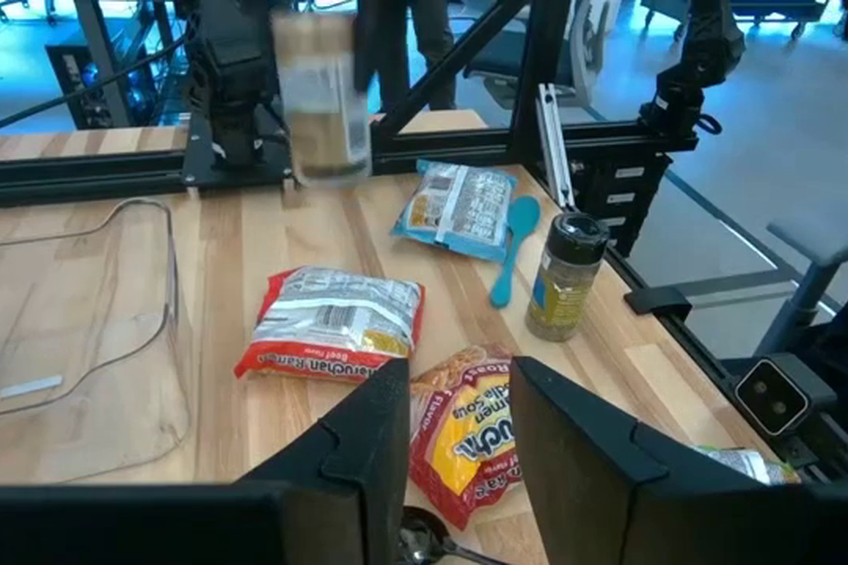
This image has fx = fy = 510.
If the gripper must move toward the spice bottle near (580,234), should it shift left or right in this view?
Right.

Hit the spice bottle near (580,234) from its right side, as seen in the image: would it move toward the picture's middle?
Yes.

